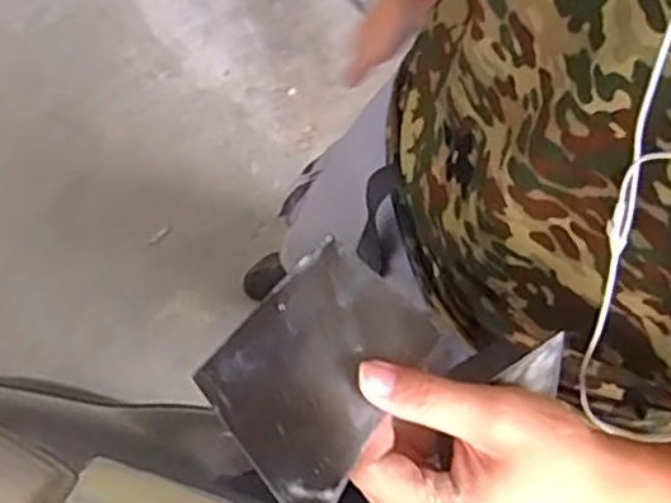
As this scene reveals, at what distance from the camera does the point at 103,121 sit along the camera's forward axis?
1531 millimetres

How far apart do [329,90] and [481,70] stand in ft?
3.992

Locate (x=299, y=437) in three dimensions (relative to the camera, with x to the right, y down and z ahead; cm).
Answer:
(-1.5, 7.4, 31.3)

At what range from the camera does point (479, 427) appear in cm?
33.2

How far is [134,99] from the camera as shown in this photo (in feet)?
5.114

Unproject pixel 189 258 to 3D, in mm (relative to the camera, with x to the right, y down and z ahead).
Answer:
(-275, 12, 1453)

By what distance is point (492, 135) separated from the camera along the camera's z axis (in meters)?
0.407

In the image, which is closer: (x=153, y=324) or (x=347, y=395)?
(x=347, y=395)

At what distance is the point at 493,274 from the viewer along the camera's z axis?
46.0 cm

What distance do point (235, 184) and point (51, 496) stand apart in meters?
1.090

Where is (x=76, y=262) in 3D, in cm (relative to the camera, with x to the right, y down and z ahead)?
(-48.2, 1.9, 143.5)

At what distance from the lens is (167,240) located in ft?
4.802

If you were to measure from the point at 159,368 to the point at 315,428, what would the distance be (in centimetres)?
110.4

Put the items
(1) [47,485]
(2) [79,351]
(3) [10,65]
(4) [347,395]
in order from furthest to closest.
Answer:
1. (3) [10,65]
2. (2) [79,351]
3. (1) [47,485]
4. (4) [347,395]

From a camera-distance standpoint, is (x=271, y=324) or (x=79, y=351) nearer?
(x=271, y=324)

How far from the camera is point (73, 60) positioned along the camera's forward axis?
5.173 ft

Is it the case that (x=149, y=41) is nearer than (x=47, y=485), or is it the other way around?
(x=47, y=485)

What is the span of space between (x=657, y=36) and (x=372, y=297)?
0.565 ft

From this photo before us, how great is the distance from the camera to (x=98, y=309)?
140.7cm

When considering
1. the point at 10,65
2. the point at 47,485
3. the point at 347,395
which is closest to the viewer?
the point at 347,395

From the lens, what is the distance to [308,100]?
157.1 cm

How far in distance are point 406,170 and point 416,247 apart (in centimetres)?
7.3

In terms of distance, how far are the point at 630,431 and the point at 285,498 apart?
338mm
